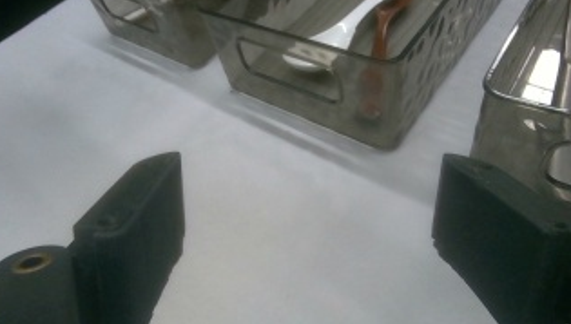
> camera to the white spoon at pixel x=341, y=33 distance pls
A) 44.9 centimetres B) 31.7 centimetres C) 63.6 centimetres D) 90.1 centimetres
B) 31.7 centimetres
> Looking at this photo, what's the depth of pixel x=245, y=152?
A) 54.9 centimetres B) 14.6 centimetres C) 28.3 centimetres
C) 28.3 centimetres
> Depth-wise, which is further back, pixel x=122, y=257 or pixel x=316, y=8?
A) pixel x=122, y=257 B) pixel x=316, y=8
B) pixel x=316, y=8
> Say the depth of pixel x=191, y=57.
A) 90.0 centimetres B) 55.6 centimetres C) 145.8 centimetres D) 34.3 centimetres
D) 34.3 centimetres
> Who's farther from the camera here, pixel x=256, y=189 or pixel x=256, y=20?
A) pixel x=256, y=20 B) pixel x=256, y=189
A) pixel x=256, y=20
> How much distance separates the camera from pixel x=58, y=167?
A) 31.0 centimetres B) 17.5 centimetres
A) 31.0 centimetres
